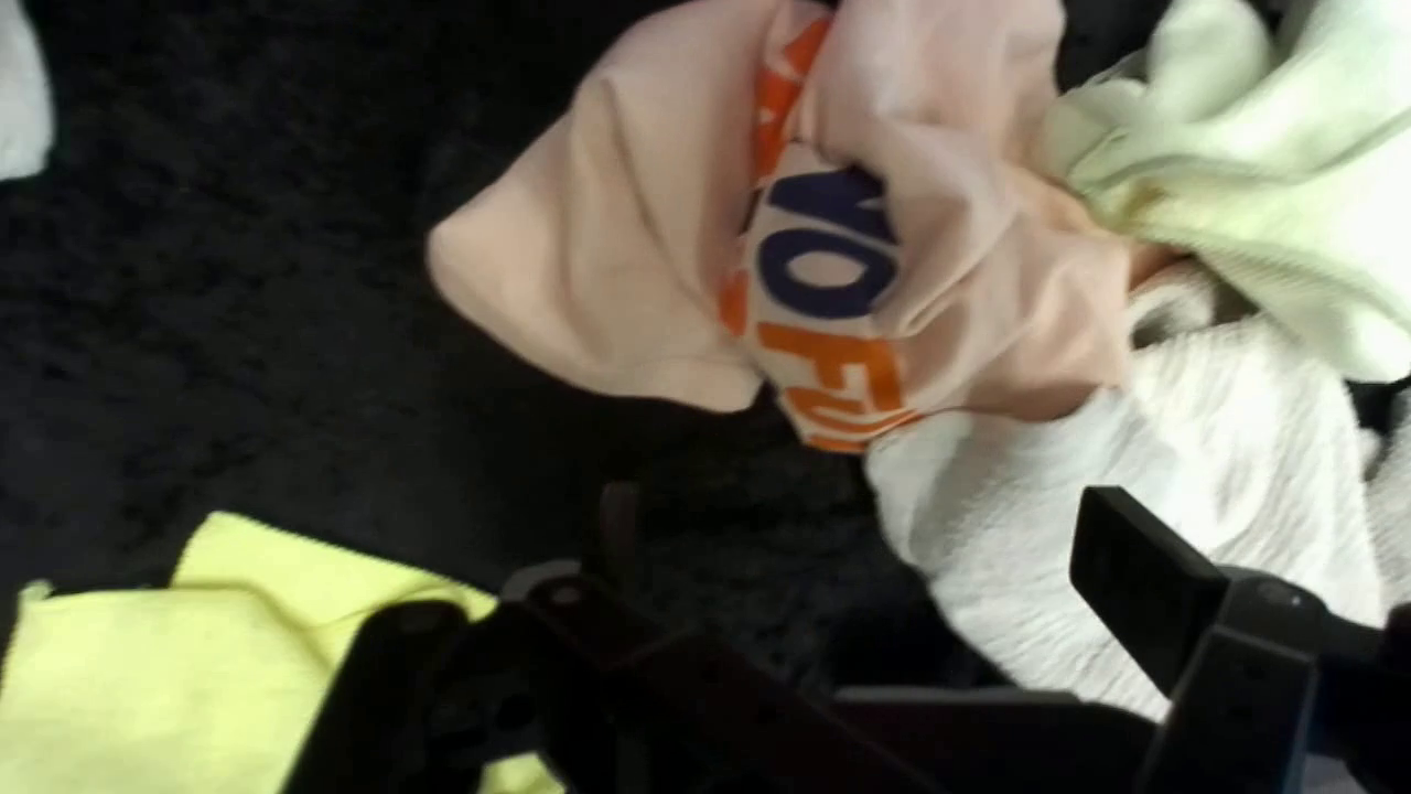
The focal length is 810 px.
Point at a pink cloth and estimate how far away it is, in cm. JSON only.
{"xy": [913, 290], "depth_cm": 22.0}
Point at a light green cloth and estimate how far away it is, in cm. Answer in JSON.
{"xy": [1227, 147], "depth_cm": 23.0}
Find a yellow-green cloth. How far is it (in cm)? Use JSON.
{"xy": [163, 682], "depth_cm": 26.6}
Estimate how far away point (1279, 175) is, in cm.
23.0
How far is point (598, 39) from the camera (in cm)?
27.2
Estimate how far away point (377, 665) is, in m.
0.10
